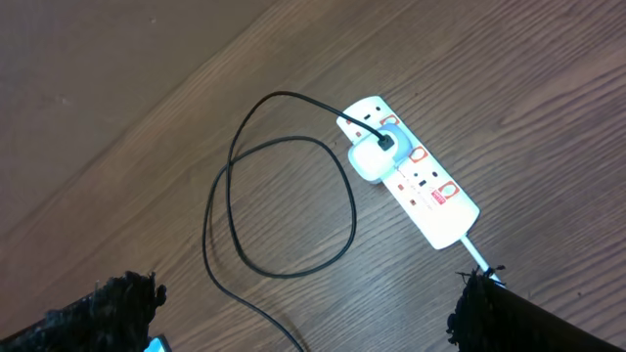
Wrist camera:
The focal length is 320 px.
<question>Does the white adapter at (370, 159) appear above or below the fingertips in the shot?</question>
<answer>above</answer>
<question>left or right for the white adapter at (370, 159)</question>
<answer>right</answer>
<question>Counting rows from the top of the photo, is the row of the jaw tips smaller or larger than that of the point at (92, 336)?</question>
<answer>smaller</answer>
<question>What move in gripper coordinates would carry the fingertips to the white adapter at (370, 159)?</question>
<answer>2.6 inches to the right, 2.5 inches down and 10.5 inches forward</answer>
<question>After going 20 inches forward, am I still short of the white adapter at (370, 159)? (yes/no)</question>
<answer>no</answer>
